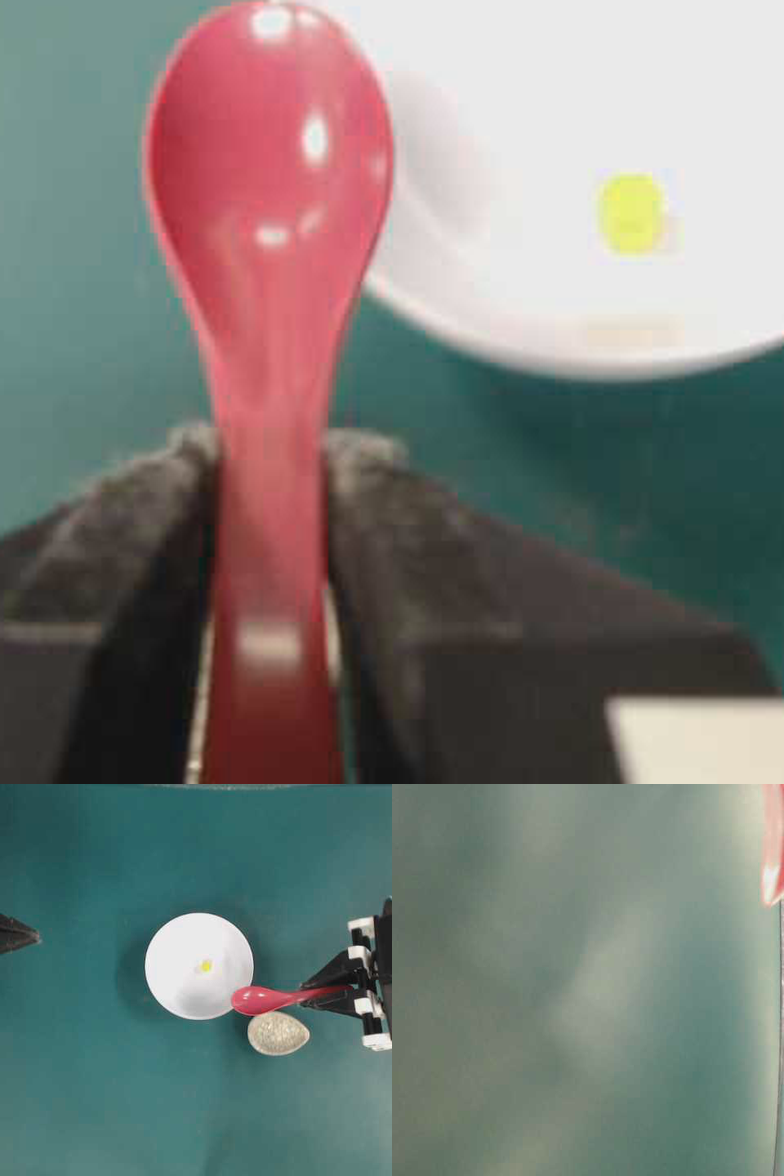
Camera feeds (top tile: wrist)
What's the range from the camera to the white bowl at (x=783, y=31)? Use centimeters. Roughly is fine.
34
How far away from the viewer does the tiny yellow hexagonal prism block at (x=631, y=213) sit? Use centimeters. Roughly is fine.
32
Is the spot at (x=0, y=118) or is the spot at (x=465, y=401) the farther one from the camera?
spot at (x=0, y=118)
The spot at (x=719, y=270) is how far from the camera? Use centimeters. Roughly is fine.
32
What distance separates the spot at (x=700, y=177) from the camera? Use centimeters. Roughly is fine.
34
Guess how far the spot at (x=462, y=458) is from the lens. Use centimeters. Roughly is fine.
31
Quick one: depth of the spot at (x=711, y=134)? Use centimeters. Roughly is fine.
34
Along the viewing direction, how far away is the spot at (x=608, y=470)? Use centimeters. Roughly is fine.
31
